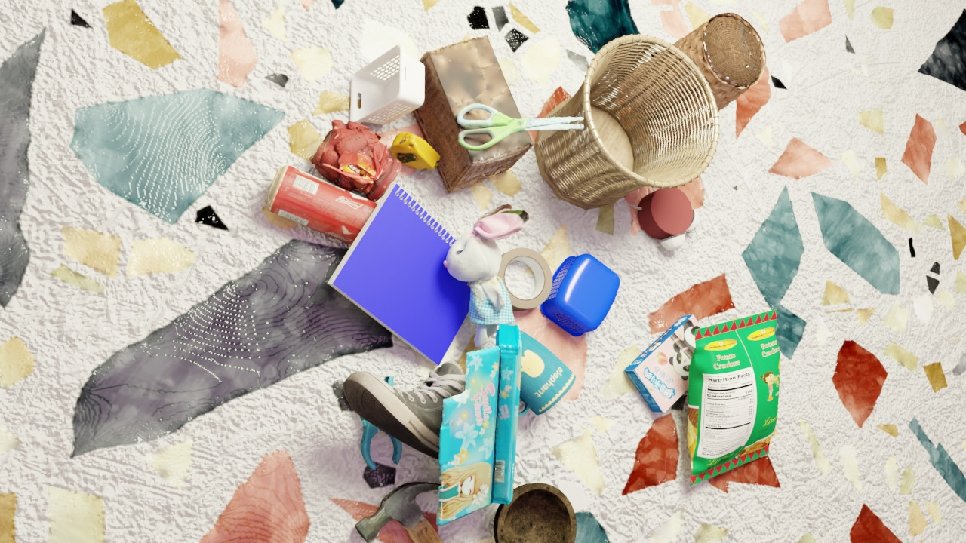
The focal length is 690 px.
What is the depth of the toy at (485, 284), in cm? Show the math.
Opposite edges: (499, 207), (481, 347)
Physical size ≈ 19.9 cm
Apparent size = √((499 − 481)² + (347 − 207)²) = 141 px
Distance = focal length × physical size ÷ apparent size = 690 × 19.9 ÷ 141 = 97.4 cm
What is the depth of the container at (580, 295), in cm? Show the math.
Opposite edges: (602, 263), (557, 325)
Physical size ≈ 11.8 cm
Apparent size = √((602 − 557)² + (325 − 263)²) = 77 px
Distance = focal length × physical size ÷ apparent size = 690 × 11.8 ÷ 77 = 105.7 cm
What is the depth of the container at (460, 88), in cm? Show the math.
Opposite edges: (439, 48), (494, 175)
Physical size ≈ 20.3 cm
Apparent size = √((494 − 439)² + (175 − 48)²) = 138 px
Distance = focal length × physical size ÷ apparent size = 690 × 20.3 ÷ 138 = 101.5 cm
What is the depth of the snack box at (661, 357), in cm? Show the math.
Opposite edges: (632, 383), (697, 321)
Physical size ≈ 14.6 cm
Apparent size = √((697 − 632)² + (383 − 321)²) = 90 px
Distance = focal length × physical size ÷ apparent size = 690 × 14.6 ÷ 90 = 111.9 cm
